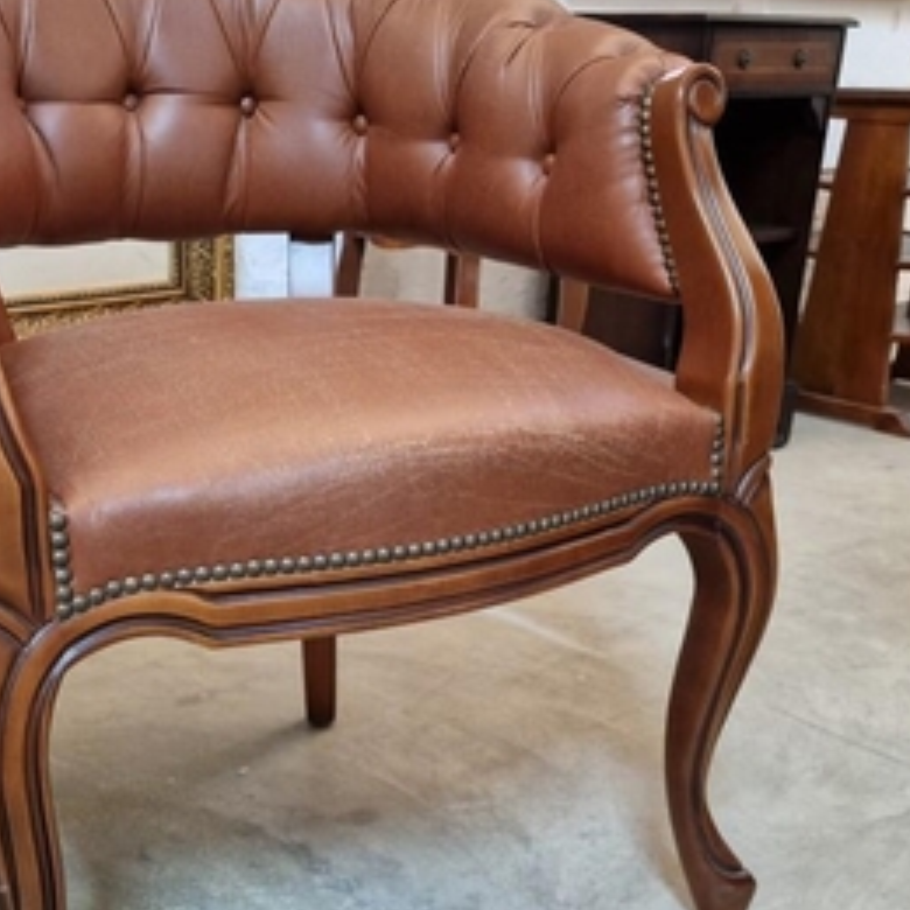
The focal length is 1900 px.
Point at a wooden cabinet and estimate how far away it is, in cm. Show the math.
Position in the image: (747, 155)
Edge pixels: (666, 365), (792, 19)
Size in the image = √((792 − 666)² + (365 − 19)²) = 368 px
Physical size ≈ 51.1 cm
Distance from the camera = focal length × physical size ÷ size in the image = 1900 × 51.1 ÷ 368 = 263.8 cm
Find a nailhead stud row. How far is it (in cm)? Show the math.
Position in the image: (337, 558)
Edge pixels: (57, 586), (715, 488)
Size in the image = √((715 − 57)² + (586 − 488)²) = 665 px
Physical size ≈ 38.6 cm
Distance from the camera = focal length × physical size ÷ size in the image = 1900 × 38.6 ÷ 665 = 110.3 cm
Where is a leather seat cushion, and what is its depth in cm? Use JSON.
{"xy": [330, 432], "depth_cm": 113.3}
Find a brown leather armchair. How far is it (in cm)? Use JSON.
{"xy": [260, 393], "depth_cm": 115.3}
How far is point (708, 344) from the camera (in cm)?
127.1
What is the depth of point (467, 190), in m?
1.423
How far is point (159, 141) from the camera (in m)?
1.472
